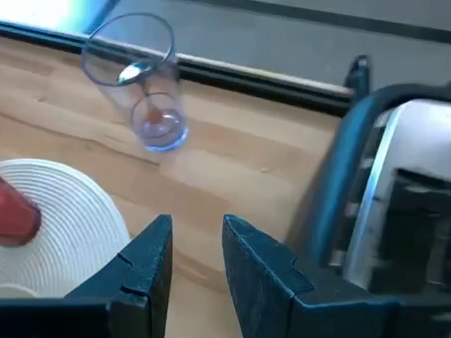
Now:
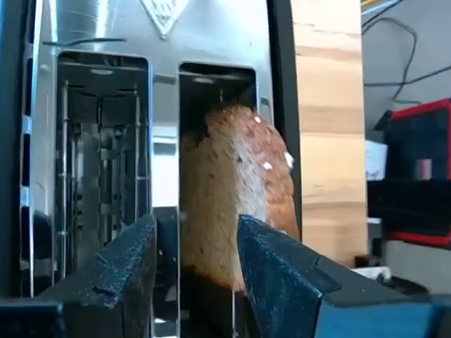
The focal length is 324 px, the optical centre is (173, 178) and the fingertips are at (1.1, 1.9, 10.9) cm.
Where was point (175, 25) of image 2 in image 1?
out of view
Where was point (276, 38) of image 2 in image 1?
out of view
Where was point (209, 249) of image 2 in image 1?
out of view
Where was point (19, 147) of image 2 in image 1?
[338, 224]
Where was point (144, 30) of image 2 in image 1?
out of view
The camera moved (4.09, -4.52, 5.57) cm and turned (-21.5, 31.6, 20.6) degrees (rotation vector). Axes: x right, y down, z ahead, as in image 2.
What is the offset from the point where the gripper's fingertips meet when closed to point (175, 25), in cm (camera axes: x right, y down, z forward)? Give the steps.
In image 1: out of view, so can't triangulate
Depth by eye: about 12.6 cm
Right of the camera = (x - centre x) * depth / focal length = (175 - 173) * 12.6 / 324 = 0.1 cm
Down from the camera = (y - centre y) * depth / focal length = (25 - 178) * 12.6 / 324 = -6.0 cm
Offset = (right, down, depth) - fingertips = (0.1, -6.0, 12.6) - (1.1, 1.9, 10.9) = (-1.0, -7.9, 1.7) cm
Between the fingers? no
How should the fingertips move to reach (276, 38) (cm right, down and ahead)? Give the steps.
In image 1: out of view, so can't triangulate
Depth by eye: about 14.5 cm
Right of the camera = (x - centre x) * depth / focal length = (276 - 173) * 14.5 / 324 = 4.6 cm
Down from the camera = (y - centre y) * depth / focal length = (38 - 178) * 14.5 / 324 = -6.3 cm
Offset = (right, down, depth) - fingertips = (4.6, -6.3, 14.5) - (1.1, 1.9, 10.9) = (3.5, -8.2, 3.6) cm
Between the fingers? no
